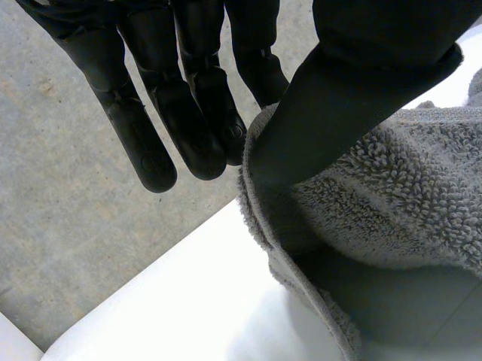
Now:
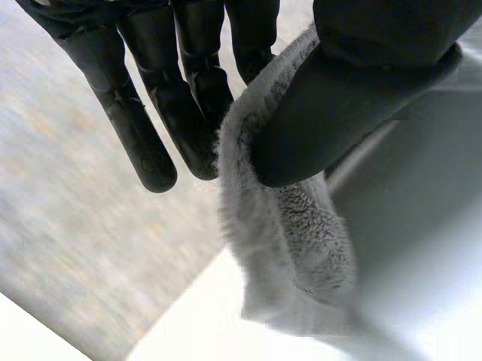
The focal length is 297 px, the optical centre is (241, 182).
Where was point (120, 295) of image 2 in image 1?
[62, 271]
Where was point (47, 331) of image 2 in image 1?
out of view
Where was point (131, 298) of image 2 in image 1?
[73, 275]
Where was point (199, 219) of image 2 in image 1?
[155, 207]
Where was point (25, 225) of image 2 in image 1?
out of view
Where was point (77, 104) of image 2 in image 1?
[48, 73]
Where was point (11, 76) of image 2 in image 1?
out of view
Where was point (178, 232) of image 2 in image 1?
[132, 217]
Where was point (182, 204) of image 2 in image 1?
[141, 190]
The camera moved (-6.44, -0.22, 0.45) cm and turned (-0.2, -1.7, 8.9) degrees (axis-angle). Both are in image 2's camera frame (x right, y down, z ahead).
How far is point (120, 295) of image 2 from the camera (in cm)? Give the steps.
In image 1: (62, 271)
Lens distortion: small
Corrected for the turn = (62, 271) rotated by (0.2, 1.7, -8.9) degrees = (89, 294)
Shift in x = 89 - 120 = -31 px
Pixels from centre = 89 - 241 = -152 px
Depth = (focal length * move right - pixels from centre * move ahead) / shift = (297 * (-6.44) - (-152) * 0.45) / (-31) = (-1912.68 - (-68.4)) / (-31) = -1844.28 / (-31) = 59.5 cm
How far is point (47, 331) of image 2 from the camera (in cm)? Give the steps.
In image 1: out of view, so can't triangulate
Depth: about 54.5 cm
